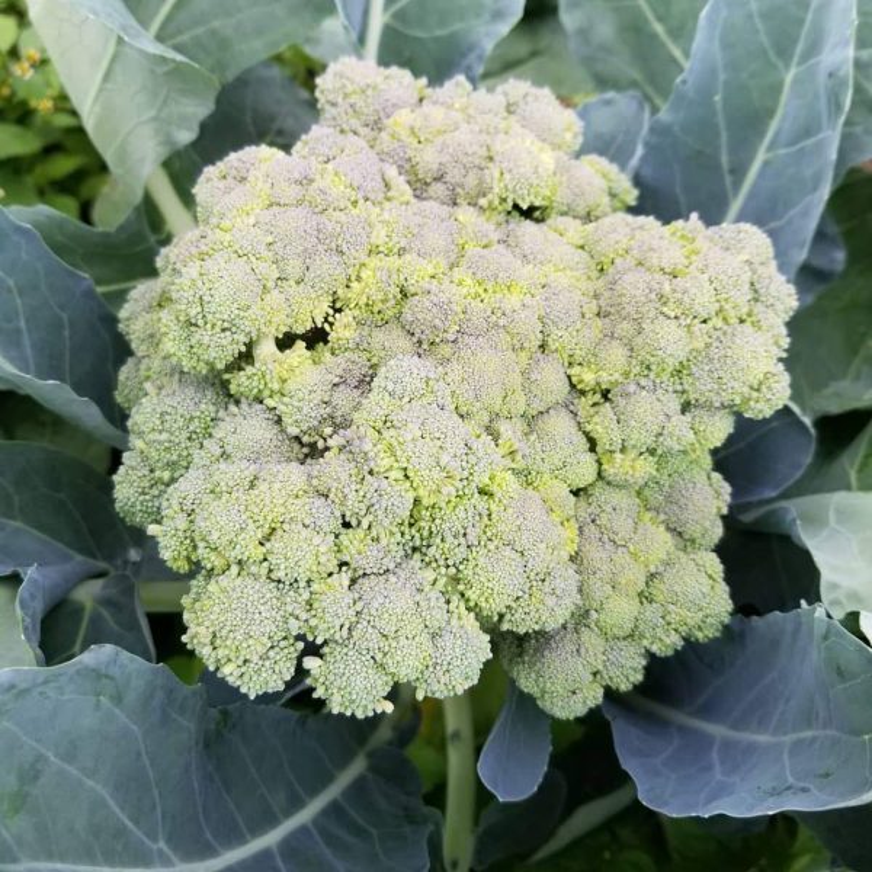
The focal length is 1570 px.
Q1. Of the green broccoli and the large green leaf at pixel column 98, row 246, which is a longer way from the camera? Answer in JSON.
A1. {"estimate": "large green leaf"}

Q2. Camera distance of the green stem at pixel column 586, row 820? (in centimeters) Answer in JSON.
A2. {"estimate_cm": 47.9}

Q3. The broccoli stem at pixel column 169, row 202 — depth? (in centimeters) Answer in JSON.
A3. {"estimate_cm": 49.5}

